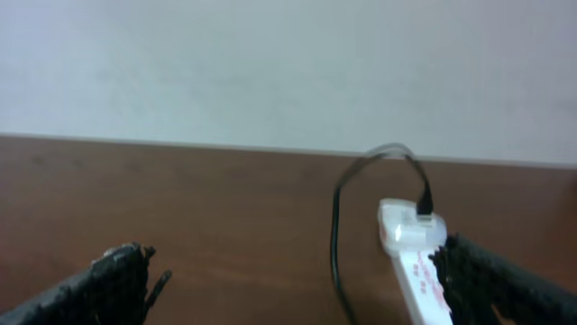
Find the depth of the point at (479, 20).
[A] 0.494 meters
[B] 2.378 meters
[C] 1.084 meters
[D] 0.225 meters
A
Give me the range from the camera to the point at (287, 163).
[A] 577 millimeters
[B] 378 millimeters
A
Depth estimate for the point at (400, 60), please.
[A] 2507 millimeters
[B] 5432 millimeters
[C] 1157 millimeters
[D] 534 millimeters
D
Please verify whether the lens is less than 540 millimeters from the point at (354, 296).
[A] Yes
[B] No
A
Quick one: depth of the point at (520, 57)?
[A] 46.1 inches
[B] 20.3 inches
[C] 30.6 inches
B
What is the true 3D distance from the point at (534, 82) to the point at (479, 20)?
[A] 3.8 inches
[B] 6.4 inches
B
